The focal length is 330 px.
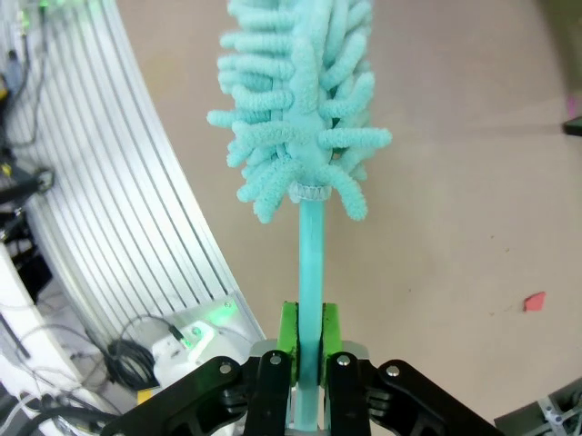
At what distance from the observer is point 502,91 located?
231 mm

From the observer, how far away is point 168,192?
0.481 m

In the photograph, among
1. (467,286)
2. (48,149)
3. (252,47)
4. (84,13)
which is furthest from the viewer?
(48,149)

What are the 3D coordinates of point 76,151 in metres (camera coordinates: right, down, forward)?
(-0.368, -0.135, 0.500)

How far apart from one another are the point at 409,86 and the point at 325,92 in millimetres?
181

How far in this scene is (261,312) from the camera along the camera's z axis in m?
0.372

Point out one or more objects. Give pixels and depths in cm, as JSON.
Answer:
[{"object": "duster handle", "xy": [309, 273], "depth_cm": 12.9}]

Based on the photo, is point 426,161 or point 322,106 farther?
point 426,161

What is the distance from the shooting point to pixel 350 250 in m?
0.319

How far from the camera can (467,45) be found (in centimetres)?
22.6

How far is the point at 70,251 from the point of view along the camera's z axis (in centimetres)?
58.4

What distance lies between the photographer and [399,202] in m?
0.291

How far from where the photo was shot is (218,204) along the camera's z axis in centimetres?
34.0

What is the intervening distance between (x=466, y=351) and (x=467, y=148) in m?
0.228

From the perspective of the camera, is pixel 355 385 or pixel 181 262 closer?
pixel 355 385

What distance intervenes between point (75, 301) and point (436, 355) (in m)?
0.702

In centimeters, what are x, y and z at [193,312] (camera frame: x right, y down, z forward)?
(-16.2, 14.9, 56.0)

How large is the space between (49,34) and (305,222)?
63.3 cm
